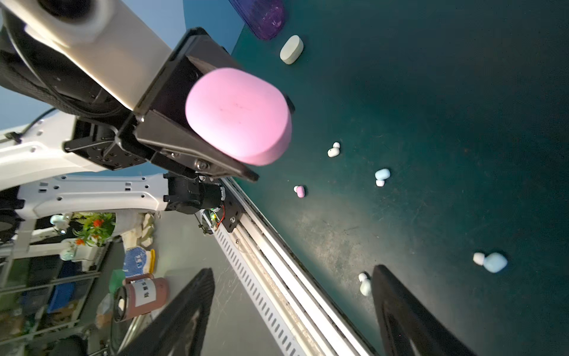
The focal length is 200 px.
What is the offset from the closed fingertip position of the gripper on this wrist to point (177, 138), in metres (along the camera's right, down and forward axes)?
(-0.067, -0.066, 0.020)

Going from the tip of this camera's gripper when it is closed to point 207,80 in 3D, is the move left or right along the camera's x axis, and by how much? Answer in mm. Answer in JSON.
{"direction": "left", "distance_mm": 44}

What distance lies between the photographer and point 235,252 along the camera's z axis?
0.483 m

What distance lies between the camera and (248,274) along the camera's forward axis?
0.446m

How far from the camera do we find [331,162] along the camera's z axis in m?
0.375

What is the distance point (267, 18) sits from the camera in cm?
50.3

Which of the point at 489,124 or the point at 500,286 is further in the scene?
the point at 489,124

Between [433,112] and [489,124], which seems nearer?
[489,124]

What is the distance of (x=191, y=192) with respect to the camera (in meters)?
0.439

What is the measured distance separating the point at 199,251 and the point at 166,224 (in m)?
0.228

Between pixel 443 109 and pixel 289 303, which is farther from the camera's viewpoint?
pixel 289 303

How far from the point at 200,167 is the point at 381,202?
279 mm

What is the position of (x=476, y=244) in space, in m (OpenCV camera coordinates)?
(0.233, 0.089, 0.242)

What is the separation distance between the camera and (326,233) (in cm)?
35.6

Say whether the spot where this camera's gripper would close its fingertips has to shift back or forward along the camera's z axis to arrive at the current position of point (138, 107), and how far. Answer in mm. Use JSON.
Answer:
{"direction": "forward", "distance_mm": 33}

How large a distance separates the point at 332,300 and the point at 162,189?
370 mm

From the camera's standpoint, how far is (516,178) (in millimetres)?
232

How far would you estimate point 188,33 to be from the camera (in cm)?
15.1

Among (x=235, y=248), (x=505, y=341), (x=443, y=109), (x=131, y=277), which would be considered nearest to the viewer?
(x=505, y=341)

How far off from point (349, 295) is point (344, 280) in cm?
2.0

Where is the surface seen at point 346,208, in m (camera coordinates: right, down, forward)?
(0.106, 0.067, 0.343)

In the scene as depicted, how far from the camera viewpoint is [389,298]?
0.292 feet

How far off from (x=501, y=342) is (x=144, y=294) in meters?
0.731

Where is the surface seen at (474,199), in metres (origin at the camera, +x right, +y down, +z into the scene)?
(0.238, 0.040, 0.250)

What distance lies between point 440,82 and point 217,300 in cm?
61.2

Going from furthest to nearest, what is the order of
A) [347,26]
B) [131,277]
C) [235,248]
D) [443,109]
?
[131,277]
[235,248]
[347,26]
[443,109]

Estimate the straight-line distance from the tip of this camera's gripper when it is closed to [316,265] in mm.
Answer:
290
